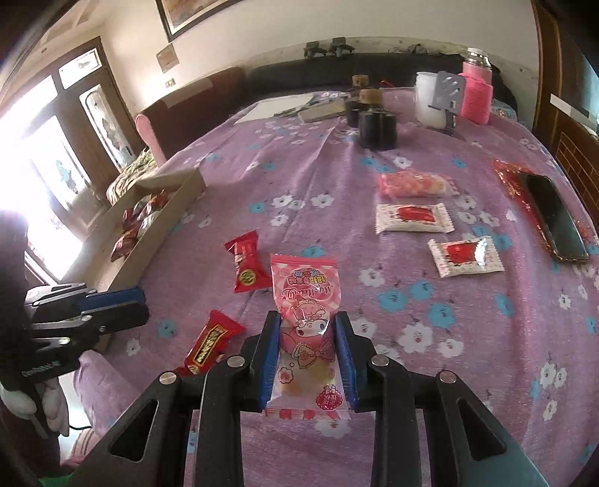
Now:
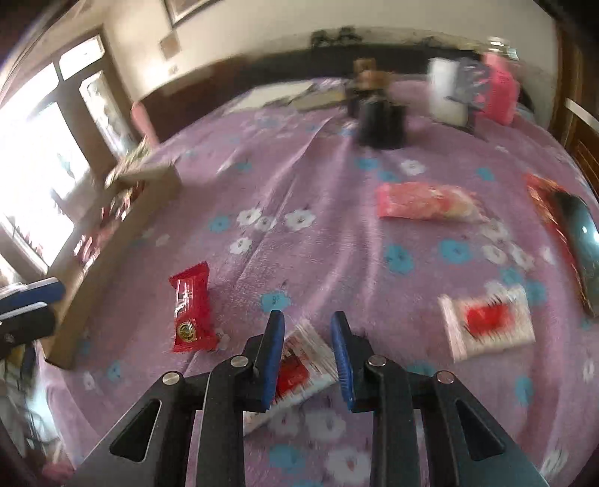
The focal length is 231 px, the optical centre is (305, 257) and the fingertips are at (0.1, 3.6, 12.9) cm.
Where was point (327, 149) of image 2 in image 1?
[336, 151]
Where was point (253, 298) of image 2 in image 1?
[296, 252]
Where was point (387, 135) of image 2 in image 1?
[382, 140]
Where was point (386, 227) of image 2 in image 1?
[386, 202]
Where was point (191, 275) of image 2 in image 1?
[244, 239]
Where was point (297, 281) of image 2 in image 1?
[326, 239]
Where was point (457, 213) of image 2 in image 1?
[435, 190]
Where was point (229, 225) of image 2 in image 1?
[266, 208]
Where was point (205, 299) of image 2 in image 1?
[258, 256]
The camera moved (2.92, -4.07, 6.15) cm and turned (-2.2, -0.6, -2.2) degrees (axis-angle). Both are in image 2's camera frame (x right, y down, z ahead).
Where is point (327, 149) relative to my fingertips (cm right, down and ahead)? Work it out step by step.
In image 1: (336, 151)
Lens distortion: too large to triangulate
Depth by eye ≈ 24.3 cm
Right of the camera ≈ 2.6 cm
Down from the camera ≈ -12.3 cm
Offset = (right, down, depth) - fingertips = (2.6, -12.3, 24.3) - (0.1, 3.6, 12.9) = (2.5, -15.9, 11.4) cm
Between the fingers? no
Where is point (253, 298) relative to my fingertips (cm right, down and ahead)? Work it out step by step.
In image 1: (296, 252)
Lens distortion: small
Corrected for the turn = (296, 252) rotated by (2.2, 0.6, 2.2) degrees = (299, 243)
Shift in y = 243 - 298 = -55 px
Pixels from centre = 243 - 257 = -14 px
Depth = (focal length · move down - pixels from centre · move ahead) / shift = (231 · (-4.07) - (-14) · 6.15) / (-55) = (-940.17 - (-86.1)) / (-55) = -854.07 / (-55) = 15.5 cm
Right of the camera ≈ -3.6 cm
Down from the camera ≈ 2.9 cm
Offset = (right, down, depth) - fingertips = (-3.6, 2.9, 15.5) - (0.1, 3.6, 12.9) = (-3.7, -0.7, 2.6) cm
Between the fingers? no
